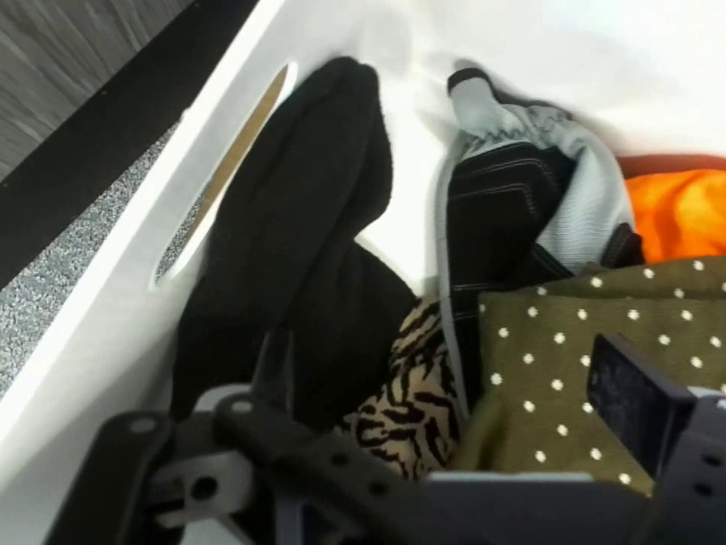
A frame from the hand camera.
Seen from the camera, the point at column 109, row 490 lies at a depth of 9 cm.
Measured from the camera, the point at column 443, row 272 is 29 cm away.
From the viewpoint of this photo, the point at column 638, row 57 is 24 cm away.
The point at column 547, row 269 has a depth from the camera of 26 cm.
As the crow flies, the point at column 547, row 269 to the point at column 480, row 188 is 6 cm.
Looking at the point at column 480, row 188 and the point at column 320, row 457, the camera sits closer to the point at column 320, row 457.
The point at column 450, row 433 lies at roughly 25 cm from the camera.
